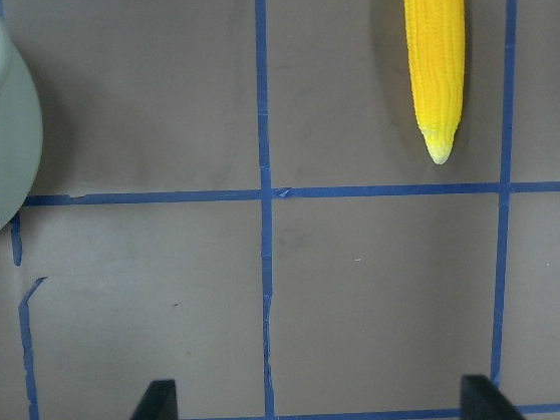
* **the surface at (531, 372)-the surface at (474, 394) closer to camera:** the surface at (474, 394)
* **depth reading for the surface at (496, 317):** 0.479 m
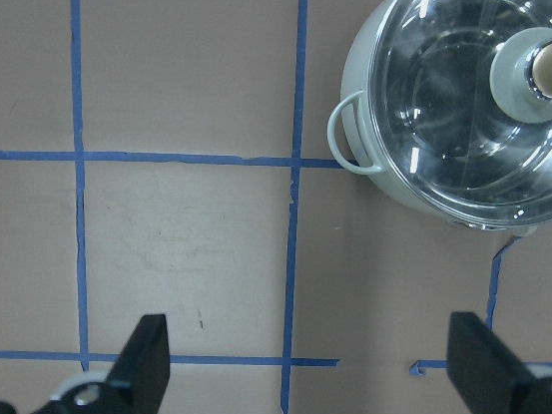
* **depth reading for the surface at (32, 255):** 0.526 m
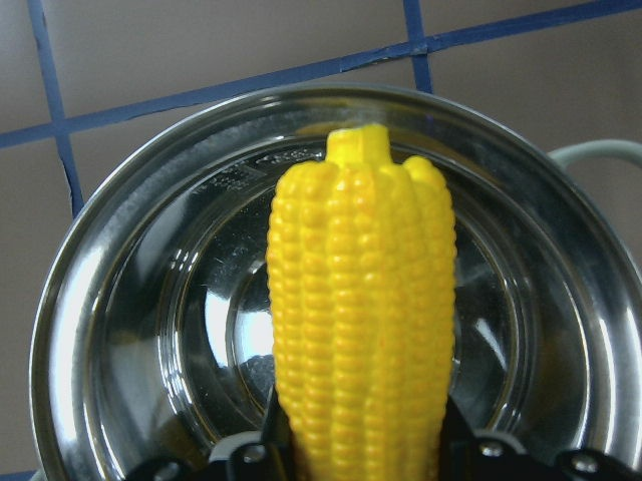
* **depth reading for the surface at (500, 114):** 0.289 m
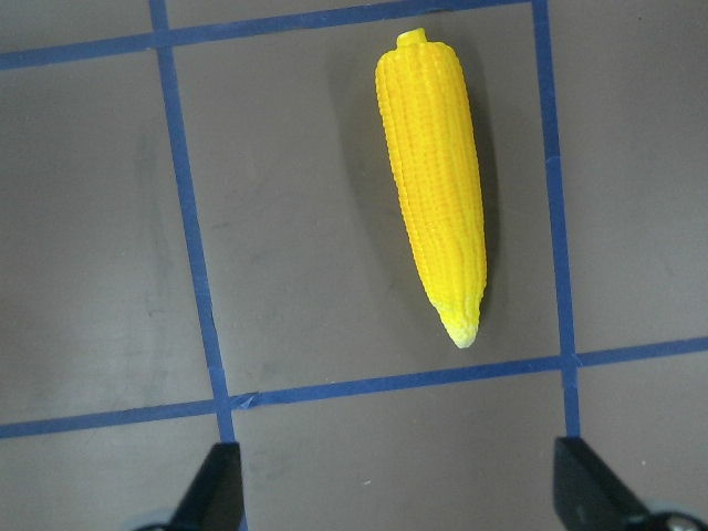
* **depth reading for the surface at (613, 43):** 0.319 m
